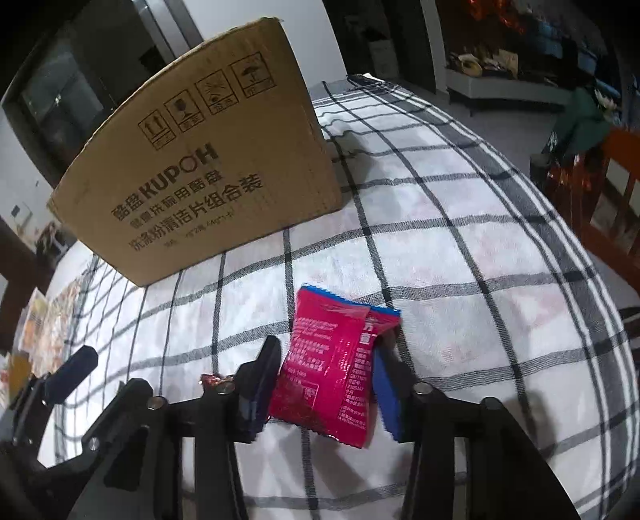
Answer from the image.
Which would the camera see as farther away: the spot at pixel (361, 169) or the spot at pixel (339, 275)?
The spot at pixel (361, 169)
Need to know if the spot at pixel (391, 241) is further from the camera than the spot at pixel (363, 465).
Yes
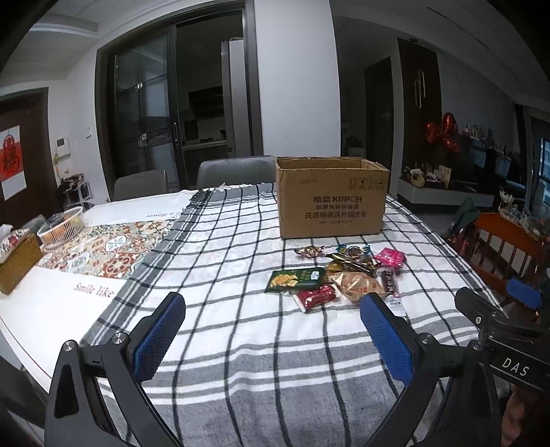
Which would the camera see as farther away: the spot at pixel (180, 261) or the spot at pixel (342, 356)?
The spot at pixel (180, 261)
Need to know if the spot at pixel (170, 282) is further from the camera than the spot at pixel (395, 176).
No
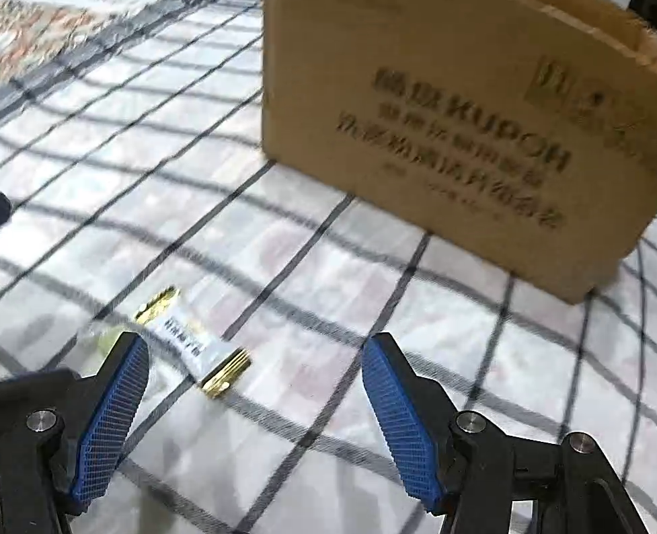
Which would the camera see as farther away: the spot at pixel (449, 310) or the spot at pixel (285, 504)?
The spot at pixel (449, 310)
Need to know if the spot at pixel (543, 362) is further from the camera than the spot at pixel (335, 417).
Yes
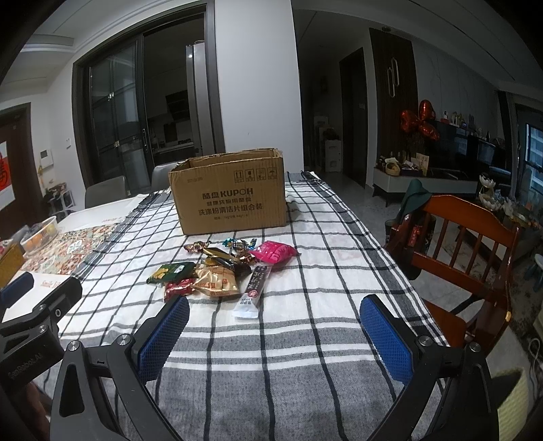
Which would the camera see as farther away: the spot at pixel (191, 354) or the spot at pixel (232, 128)?
The spot at pixel (232, 128)
Need to know if the spot at pixel (334, 68) is further from the camera than the spot at pixel (102, 155).
Yes
